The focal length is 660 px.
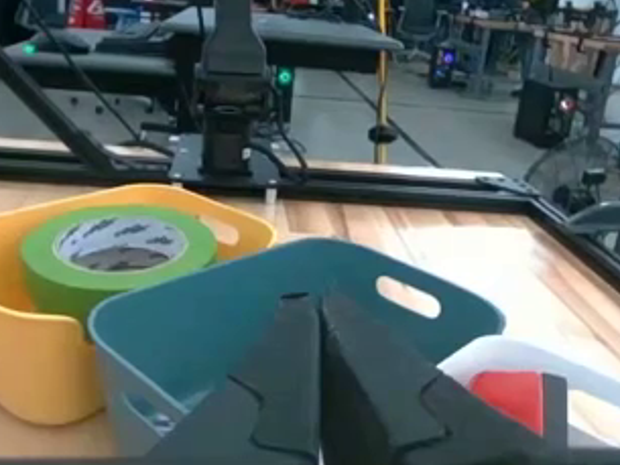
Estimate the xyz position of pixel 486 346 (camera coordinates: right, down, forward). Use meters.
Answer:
(0.086, 0.056, 0.335)

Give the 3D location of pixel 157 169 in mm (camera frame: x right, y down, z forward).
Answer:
(-175, -72, 737)

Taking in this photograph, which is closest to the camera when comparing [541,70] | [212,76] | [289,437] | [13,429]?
[289,437]

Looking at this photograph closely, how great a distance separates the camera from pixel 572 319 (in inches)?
21.99

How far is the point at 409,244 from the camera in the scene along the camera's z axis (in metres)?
0.68

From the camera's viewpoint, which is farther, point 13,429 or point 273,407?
point 13,429

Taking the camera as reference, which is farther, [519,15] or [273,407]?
[519,15]

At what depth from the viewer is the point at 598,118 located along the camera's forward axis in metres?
4.75

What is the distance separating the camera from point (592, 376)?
0.32 meters

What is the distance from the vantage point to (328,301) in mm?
102

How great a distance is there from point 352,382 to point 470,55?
6140mm

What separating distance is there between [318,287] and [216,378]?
3.69 inches

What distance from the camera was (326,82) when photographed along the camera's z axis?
5443mm

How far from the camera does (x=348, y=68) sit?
49.38 inches

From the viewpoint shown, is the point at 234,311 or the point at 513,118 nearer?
the point at 234,311

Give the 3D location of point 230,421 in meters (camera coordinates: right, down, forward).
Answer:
(-0.008, 0.018, 0.064)

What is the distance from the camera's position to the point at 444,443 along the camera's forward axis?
6.1 centimetres

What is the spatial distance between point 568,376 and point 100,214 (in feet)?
0.99

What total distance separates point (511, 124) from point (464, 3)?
3.504ft

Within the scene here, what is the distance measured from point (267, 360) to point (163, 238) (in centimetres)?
36.9

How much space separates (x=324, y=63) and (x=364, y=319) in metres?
1.20

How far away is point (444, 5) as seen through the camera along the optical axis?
18.297 feet

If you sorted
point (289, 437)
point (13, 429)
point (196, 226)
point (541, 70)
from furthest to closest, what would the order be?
point (541, 70), point (196, 226), point (13, 429), point (289, 437)
